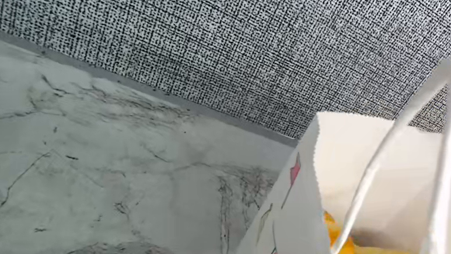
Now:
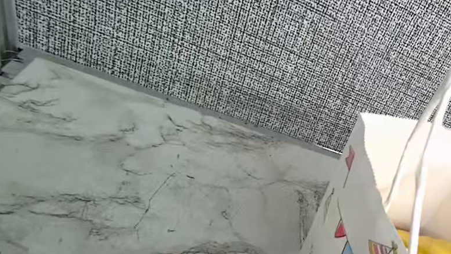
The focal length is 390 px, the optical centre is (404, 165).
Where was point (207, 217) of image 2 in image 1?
[94, 211]
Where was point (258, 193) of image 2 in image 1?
[168, 179]
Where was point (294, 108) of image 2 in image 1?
[217, 76]
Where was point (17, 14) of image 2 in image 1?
out of view
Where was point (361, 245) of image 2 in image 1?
out of view
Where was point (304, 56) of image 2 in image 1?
[231, 15]
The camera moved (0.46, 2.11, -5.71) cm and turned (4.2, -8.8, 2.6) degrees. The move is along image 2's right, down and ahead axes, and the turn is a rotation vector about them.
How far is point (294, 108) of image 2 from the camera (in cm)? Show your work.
Same point in image 1: (217, 76)
Lens distortion: small, but non-square pixels can throw off triangulation
Depth ≈ 58.4 cm
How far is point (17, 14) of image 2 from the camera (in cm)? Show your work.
Same point in image 1: out of view, so can't triangulate
Depth ≈ 46.1 cm
